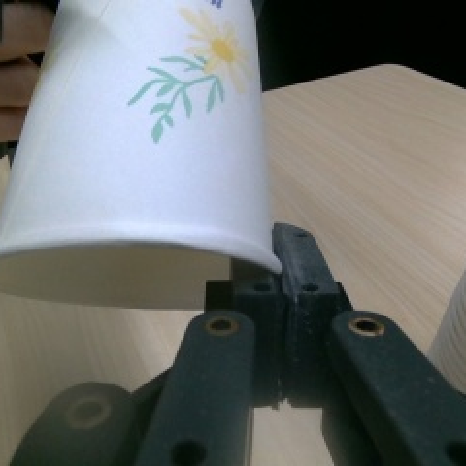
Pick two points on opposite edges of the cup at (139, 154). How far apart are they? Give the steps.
Physical span ~ 5.3 cm
Edge pixels: (16, 154), (265, 154)
Apparent span = 265 - 16 = 249 px
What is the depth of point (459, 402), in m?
0.05
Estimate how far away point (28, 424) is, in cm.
21.8
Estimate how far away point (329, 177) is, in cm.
38.5
